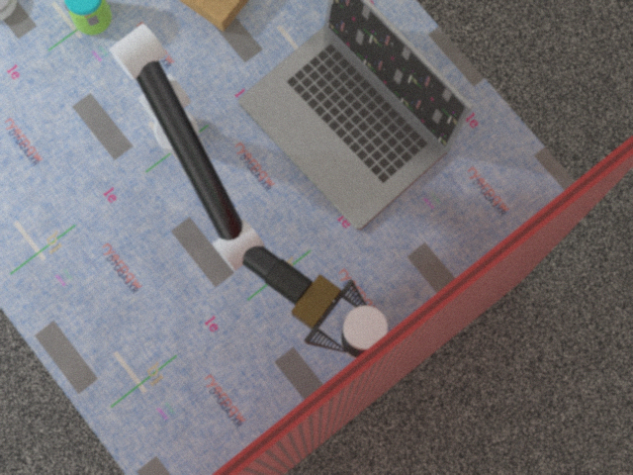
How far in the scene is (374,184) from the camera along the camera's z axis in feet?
6.818

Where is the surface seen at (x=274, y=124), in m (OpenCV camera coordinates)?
(-0.077, -0.208, 2.103)

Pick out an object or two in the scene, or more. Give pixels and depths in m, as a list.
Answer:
- laptop (358, 110): 2.109 m

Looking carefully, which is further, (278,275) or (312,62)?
(312,62)

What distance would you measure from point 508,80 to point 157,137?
123.8 cm

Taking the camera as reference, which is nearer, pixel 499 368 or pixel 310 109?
pixel 310 109

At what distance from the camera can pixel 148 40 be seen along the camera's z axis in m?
1.767

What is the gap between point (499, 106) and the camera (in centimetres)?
212.3

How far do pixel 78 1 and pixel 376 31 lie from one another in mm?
540

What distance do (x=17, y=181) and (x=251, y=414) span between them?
0.603m

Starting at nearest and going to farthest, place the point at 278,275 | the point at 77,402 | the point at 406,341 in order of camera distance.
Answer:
1. the point at 406,341
2. the point at 278,275
3. the point at 77,402

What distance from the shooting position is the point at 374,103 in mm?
2110

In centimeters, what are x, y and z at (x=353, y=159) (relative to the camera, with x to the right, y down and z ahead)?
(6.8, -14.1, 208.8)

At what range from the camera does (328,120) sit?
2103 mm

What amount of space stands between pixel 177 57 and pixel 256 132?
20.8cm

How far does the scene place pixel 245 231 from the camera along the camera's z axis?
1.886m

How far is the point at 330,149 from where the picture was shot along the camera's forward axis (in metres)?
2.092

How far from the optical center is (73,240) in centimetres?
206.8
